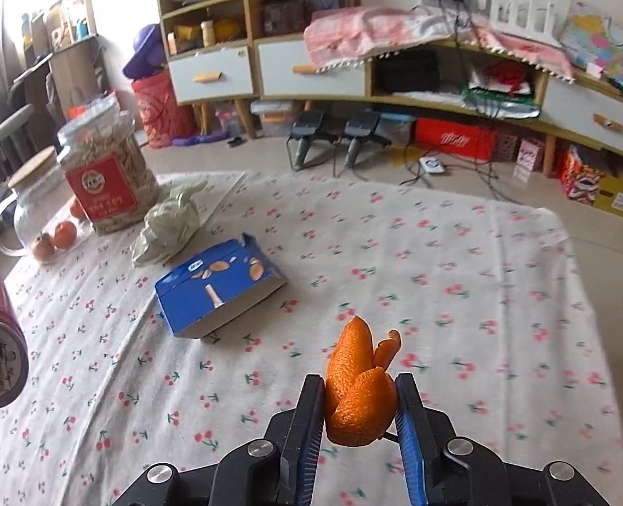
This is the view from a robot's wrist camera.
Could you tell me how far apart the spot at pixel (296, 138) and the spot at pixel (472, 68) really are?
~25 inches

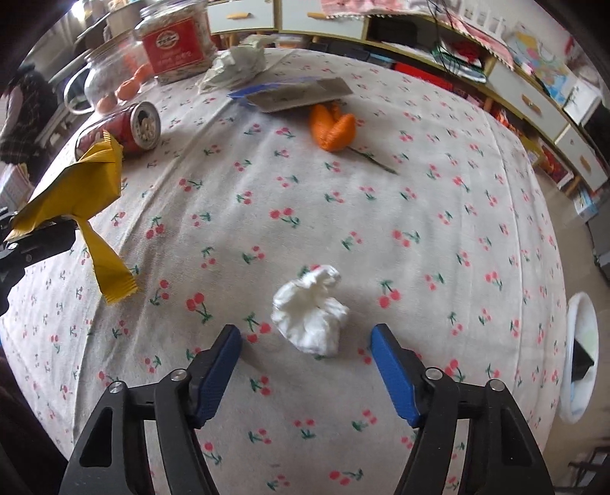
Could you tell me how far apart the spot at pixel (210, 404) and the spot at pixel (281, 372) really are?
~2 inches

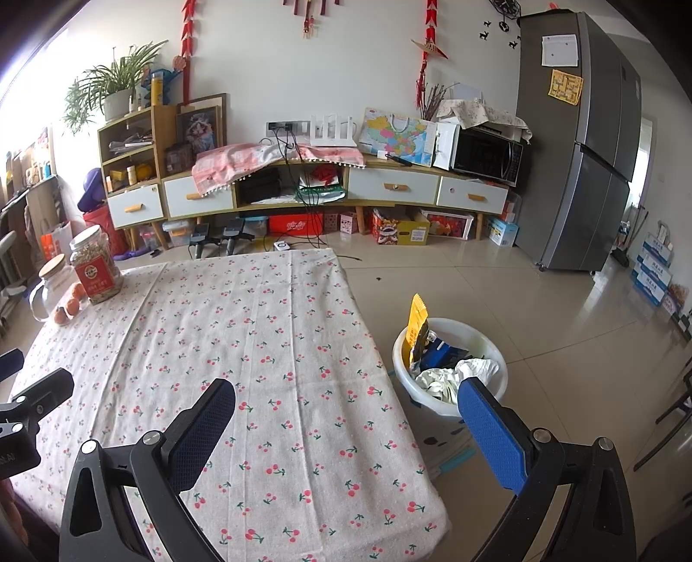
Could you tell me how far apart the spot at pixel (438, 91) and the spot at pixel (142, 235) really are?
~74 inches

